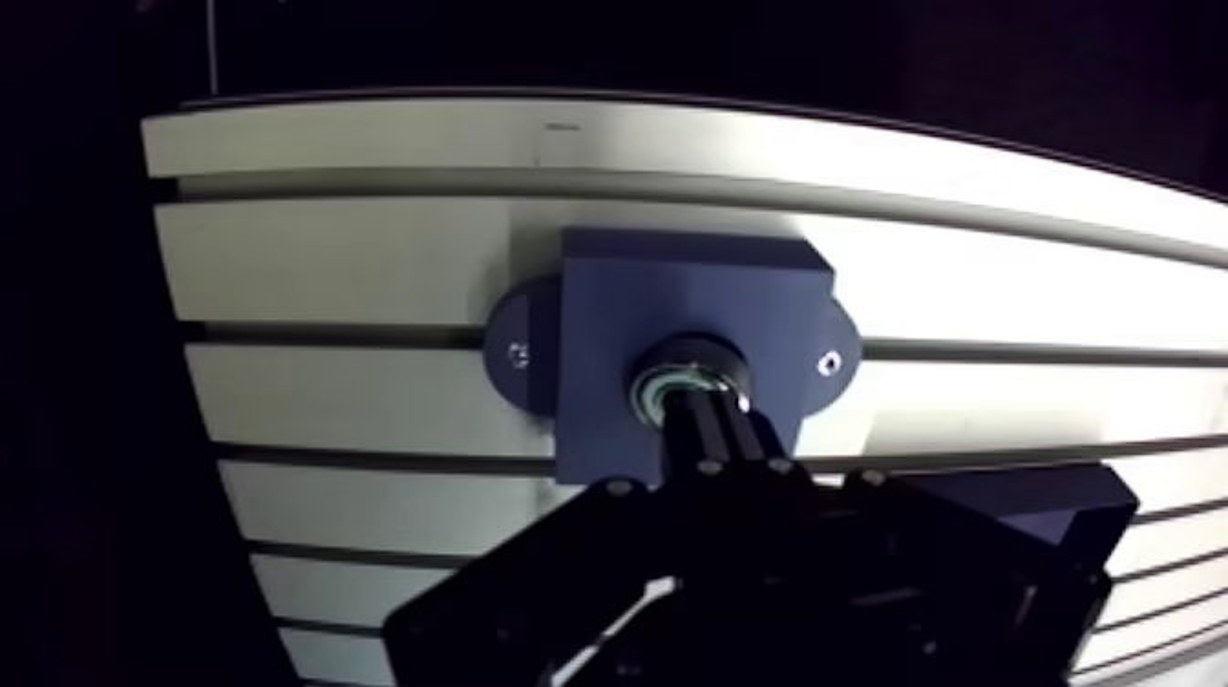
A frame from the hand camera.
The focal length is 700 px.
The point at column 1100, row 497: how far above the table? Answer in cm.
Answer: Its height is 3 centimeters.
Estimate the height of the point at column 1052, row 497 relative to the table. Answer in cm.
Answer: It's 2 centimeters up.
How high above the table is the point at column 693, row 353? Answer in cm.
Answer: It's 3 centimeters up.
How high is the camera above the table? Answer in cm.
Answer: It's 19 centimeters up.
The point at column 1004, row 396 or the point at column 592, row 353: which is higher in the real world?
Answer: The point at column 592, row 353 is higher.
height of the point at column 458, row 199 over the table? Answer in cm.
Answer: Its height is 0 centimeters.
